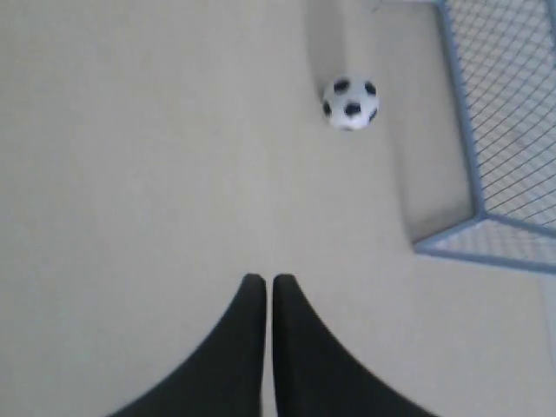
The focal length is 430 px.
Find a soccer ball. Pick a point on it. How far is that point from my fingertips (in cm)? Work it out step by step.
Where the fingertips would meet: at (274, 305), depth: about 12.0 cm
Soccer ball: at (350, 99), depth: about 28.5 cm
Ahead = object depth - fingertip depth = 28.5 - 12.0 = 16.5 cm
Right of the fingertips: about 4.9 cm
Down from the fingertips: about -9.3 cm
Total distance = sqrt(ahead^2 + right^2 + down^2) = sqrt(16.5^2 + 4.9^2 + (-9.3)^2) = 19.6 cm
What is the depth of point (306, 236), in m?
0.276
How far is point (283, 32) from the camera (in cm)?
27.5
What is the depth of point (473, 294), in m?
0.365
